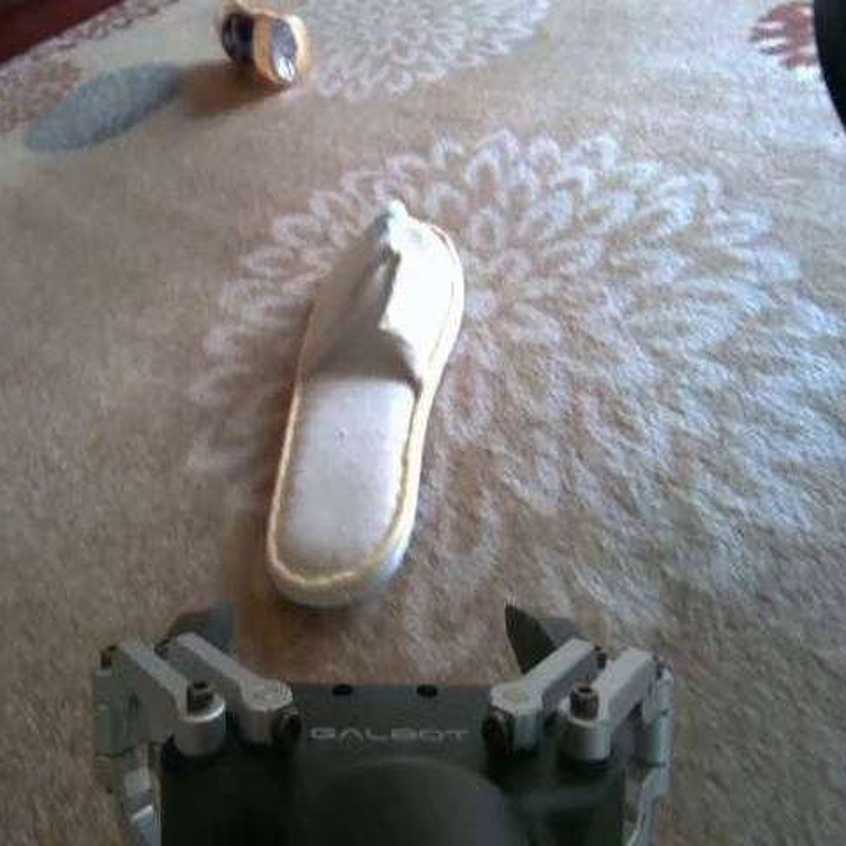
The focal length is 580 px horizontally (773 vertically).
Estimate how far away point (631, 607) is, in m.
0.265
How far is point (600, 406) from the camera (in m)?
0.340
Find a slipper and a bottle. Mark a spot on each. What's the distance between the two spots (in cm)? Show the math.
Slipper: pixel (362, 434), depth: about 33.5 cm
Bottle: pixel (263, 41), depth: about 72.7 cm
Gap in the image plane: about 38.8 cm
Depth gap = 72.7 - 33.5 = 39.2 cm
Distance = sqrt(gap in the image plane^2 + depth gap^2) = sqrt(38.8^2 + 39.2^2) = 55.2 cm
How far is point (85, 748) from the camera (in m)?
0.273
